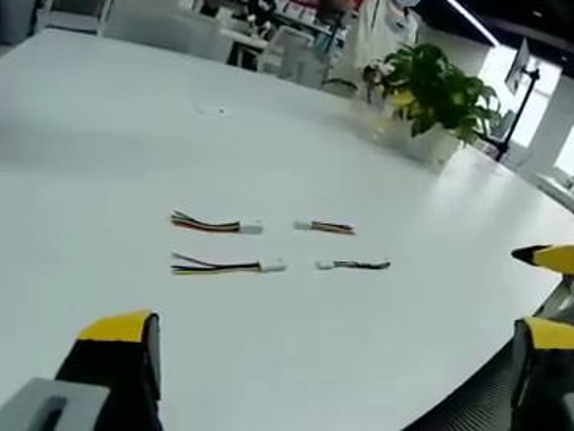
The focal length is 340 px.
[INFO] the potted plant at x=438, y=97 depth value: 2.6 feet
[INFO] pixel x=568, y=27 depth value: 8.7 feet
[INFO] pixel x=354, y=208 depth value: 1.5 feet
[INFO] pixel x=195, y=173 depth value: 1.3 feet
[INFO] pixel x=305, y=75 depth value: 9.4 feet
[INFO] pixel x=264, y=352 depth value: 0.7 feet
